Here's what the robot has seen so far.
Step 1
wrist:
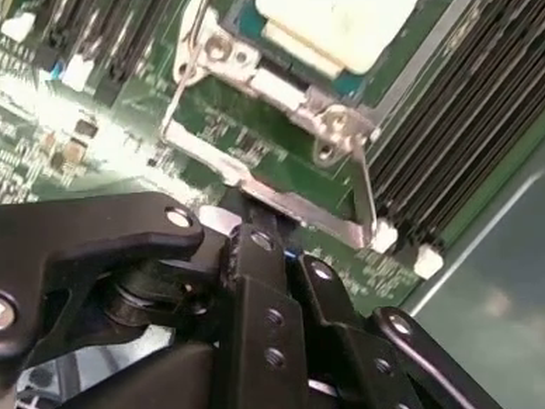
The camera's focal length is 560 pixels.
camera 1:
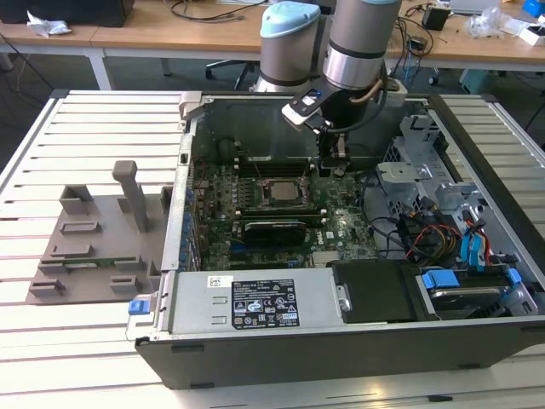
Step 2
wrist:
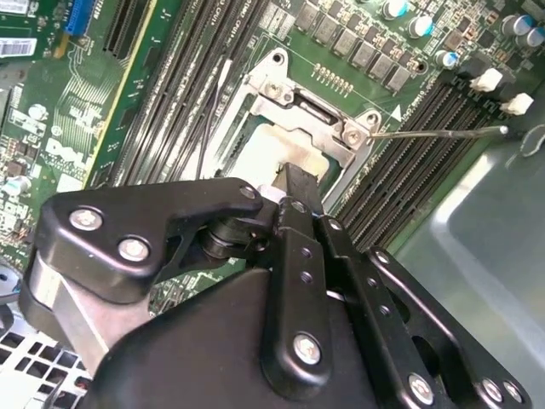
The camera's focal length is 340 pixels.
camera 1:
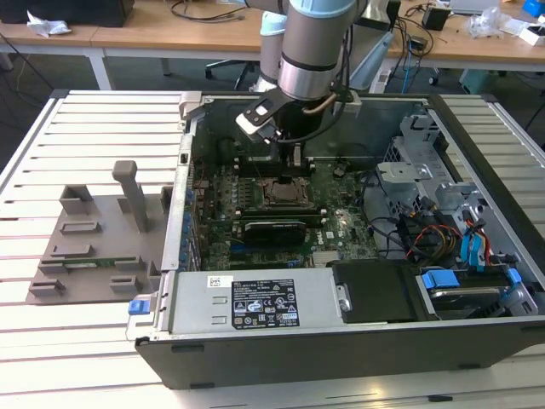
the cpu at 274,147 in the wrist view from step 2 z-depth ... 174 millimeters
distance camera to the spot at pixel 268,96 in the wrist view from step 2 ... 166 millimeters
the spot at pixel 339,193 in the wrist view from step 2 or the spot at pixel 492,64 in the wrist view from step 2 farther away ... the spot at pixel 339,193 in the wrist view from step 2
